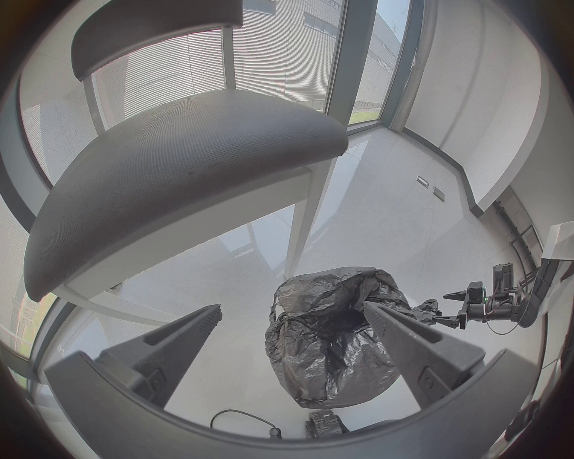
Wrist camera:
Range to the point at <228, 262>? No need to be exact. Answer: The z-distance from the camera to the point at <228, 262> is 50 centimetres.
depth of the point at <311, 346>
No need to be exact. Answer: The range from the camera to the point at <311, 346> is 19 centimetres.
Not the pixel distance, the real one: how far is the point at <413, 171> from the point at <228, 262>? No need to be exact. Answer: Between the point at <413, 171> and the point at <228, 262>, the distance is 149 centimetres.
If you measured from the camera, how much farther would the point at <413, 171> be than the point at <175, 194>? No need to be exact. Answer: The difference in camera distance, the point at <413, 171> minus the point at <175, 194>, is 95 centimetres.
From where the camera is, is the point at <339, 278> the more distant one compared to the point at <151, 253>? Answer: Yes
